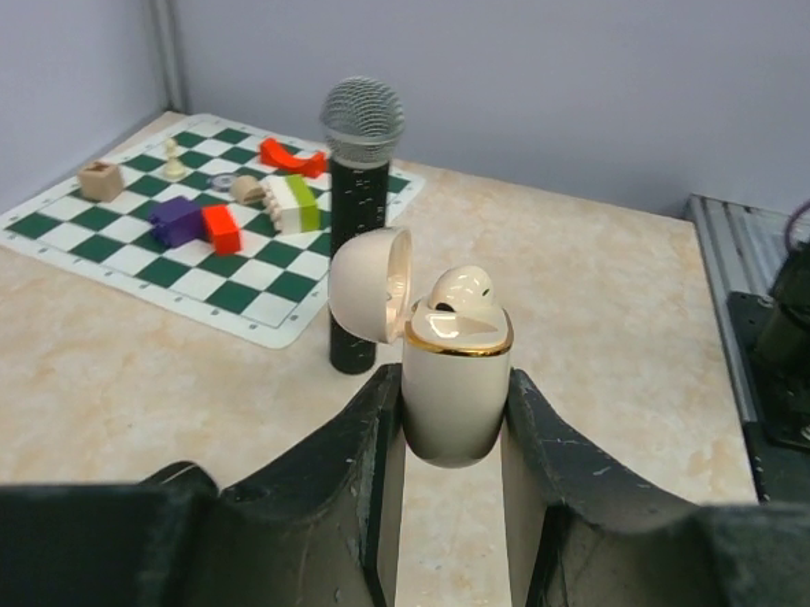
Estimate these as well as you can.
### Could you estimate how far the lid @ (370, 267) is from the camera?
About 0.114 m

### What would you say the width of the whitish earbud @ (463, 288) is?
About 0.013 m

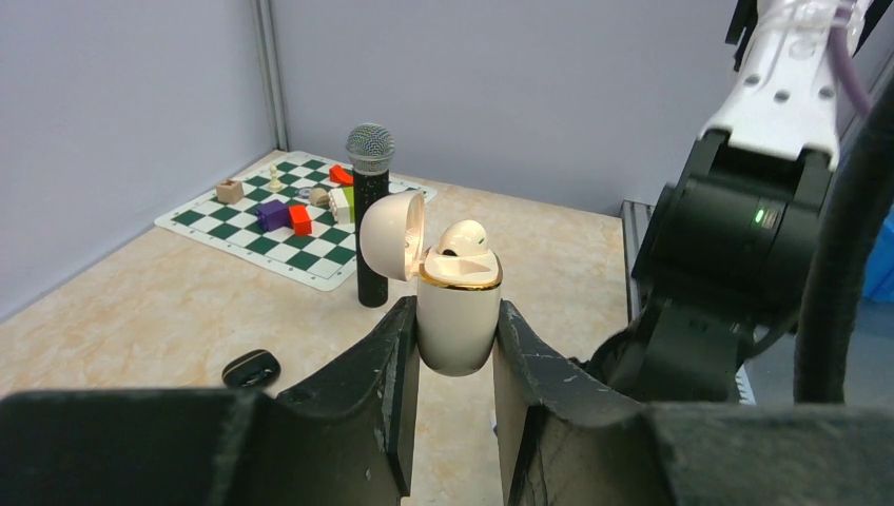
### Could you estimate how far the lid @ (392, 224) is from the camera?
About 0.112 m

